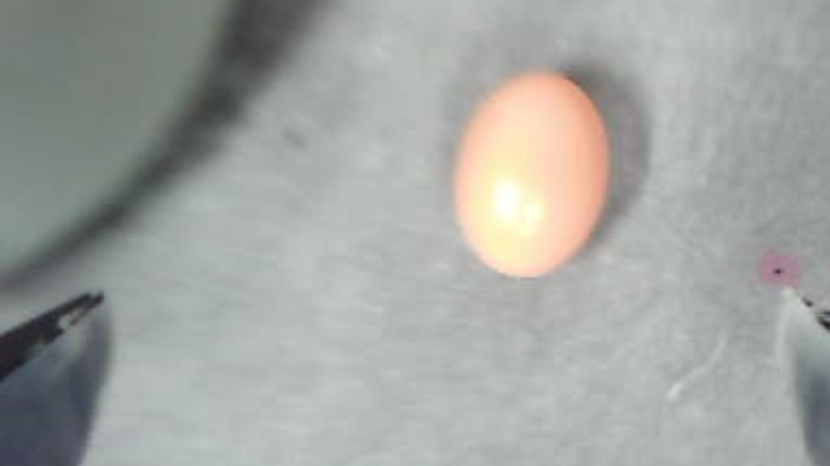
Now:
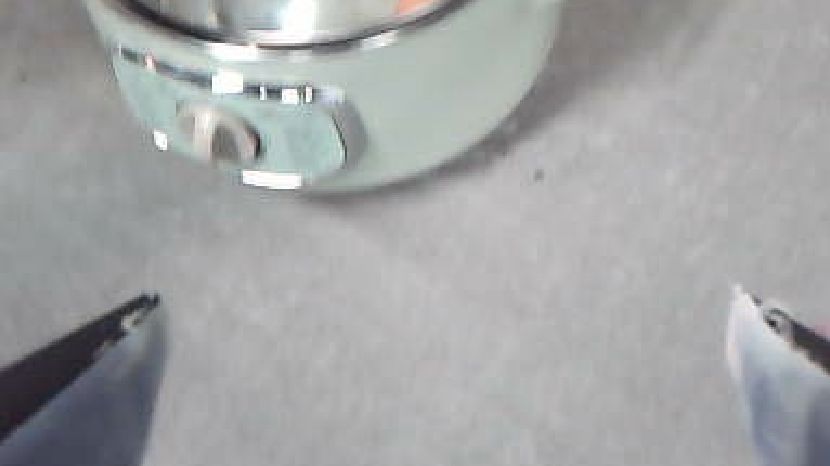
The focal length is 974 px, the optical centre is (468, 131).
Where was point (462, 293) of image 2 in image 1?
[219, 370]
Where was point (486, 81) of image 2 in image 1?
[94, 55]
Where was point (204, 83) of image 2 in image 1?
out of view
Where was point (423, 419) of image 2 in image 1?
out of view
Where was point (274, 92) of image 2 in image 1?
out of view
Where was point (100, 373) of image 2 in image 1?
on the gripper
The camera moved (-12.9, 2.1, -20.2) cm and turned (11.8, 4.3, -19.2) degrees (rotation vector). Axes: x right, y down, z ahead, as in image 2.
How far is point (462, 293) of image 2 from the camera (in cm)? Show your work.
Match in image 1: (219, 370)
Lens distortion: small
With the camera's turn undone = (219, 370) rotated by (-11.8, -4.3, 19.2) degrees = (14, 482)
Disparity in x = 14 - 462 = -448 px
Pixels from centre = 14 - 468 = -454 px
Depth = (focal length × move right - pixels from centre × move ahead) / disparity = (974 × (-12.9) - (-454) × (-20.2)) / (-448) = (-12564.6 - 9170.8) / (-448) = -21735.4 / (-448) = 48.5 cm
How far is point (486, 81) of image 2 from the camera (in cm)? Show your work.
Match in image 1: (94, 55)
Lens distortion: small
With the camera's turn undone = (94, 55) rotated by (-11.8, -4.3, 19.2) degrees = (26, 119)
Disparity in x = 26 - 486 = -460 px
Pixels from centre = 26 - 468 = -442 px
Depth = (focal length × move right - pixels from centre × move ahead) / disparity = (974 × (-12.9) - (-442) × (-20.2)) / (-460) = (-12564.6 - 8928.4) / (-460) = -21493 / (-460) = 46.7 cm
